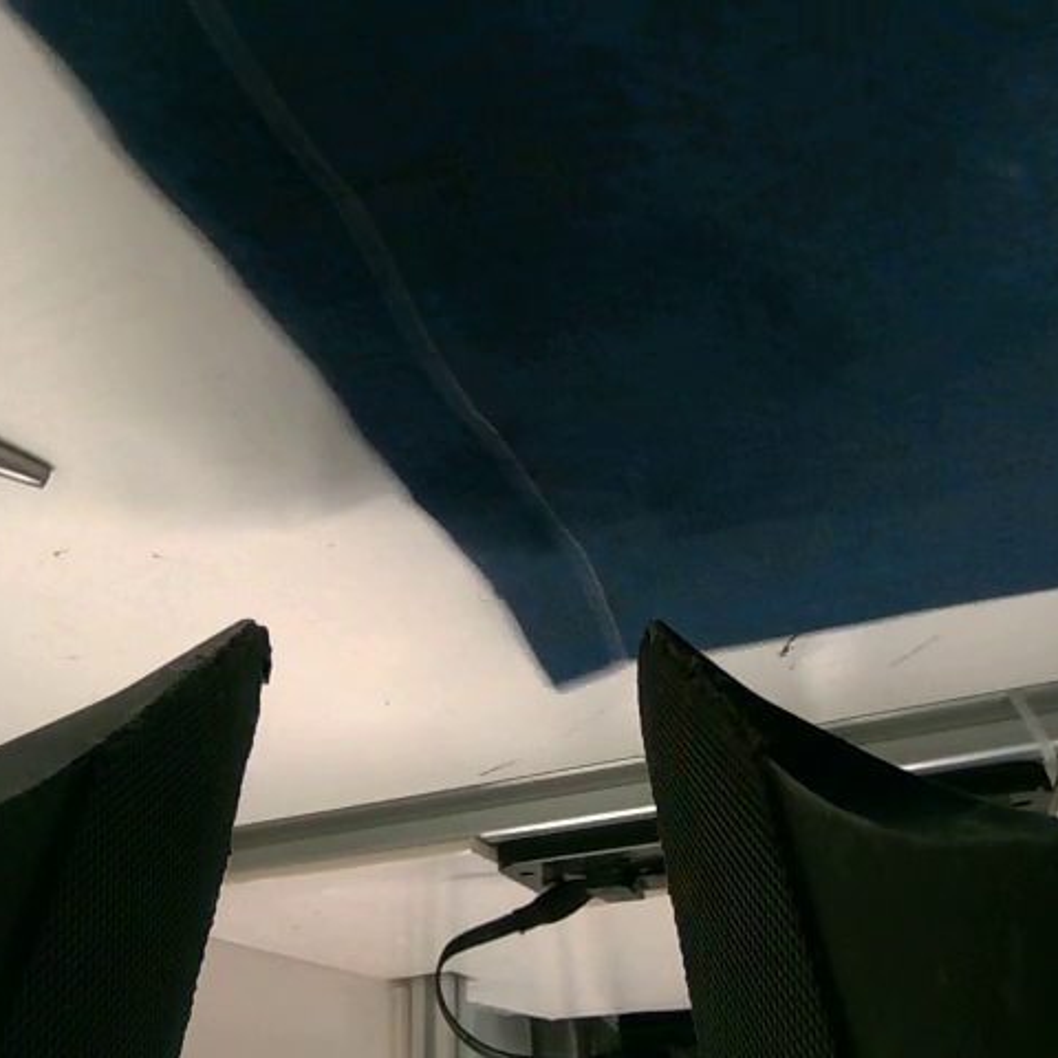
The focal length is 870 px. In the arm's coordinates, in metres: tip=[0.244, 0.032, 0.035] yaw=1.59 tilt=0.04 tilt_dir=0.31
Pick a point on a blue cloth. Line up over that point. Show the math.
Blue cloth: pixel (805, 287)
Going straight down, the gripper lands at: (448, 509)
Error right in the image ≈ 0.052 m
Error up in the image ≈ 0.053 m
Image right, in the arm's axes = (cos(yaw), sin(yaw)) = (cos(1.59), sin(1.59)) = (-0.019, 1.000)
Image up, in the arm's axes = (-sin(yaw), cos(yaw)) = (-1.000, -0.019)
Move = error right · image right + error up · image up = 0.052 · (-0.019, 1.000) + 0.053 · (-1.000, -0.019) = (-0.054, 0.051) m
New position = tip + move = (0.244, 0.032) + (-0.054, 0.051) = (0.190, 0.083) m
Length of the move = √((-0.054)² + 0.051²) = 0.074 m
Lined up before the move (within 0.02 m)? 0.074 ≥ 0.02, so no
